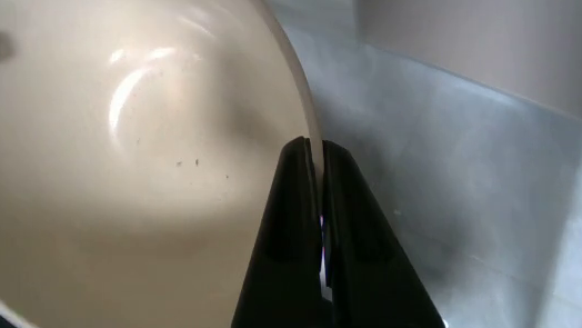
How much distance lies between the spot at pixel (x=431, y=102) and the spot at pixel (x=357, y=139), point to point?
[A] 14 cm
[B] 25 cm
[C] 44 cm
A
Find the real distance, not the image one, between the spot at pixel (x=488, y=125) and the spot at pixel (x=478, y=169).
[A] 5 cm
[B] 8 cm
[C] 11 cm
B
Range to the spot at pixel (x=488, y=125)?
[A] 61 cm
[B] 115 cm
A
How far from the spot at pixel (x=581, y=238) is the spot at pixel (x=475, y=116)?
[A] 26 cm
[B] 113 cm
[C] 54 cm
A
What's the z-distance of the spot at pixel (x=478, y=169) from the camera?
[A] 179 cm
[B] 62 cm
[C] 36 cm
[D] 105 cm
B
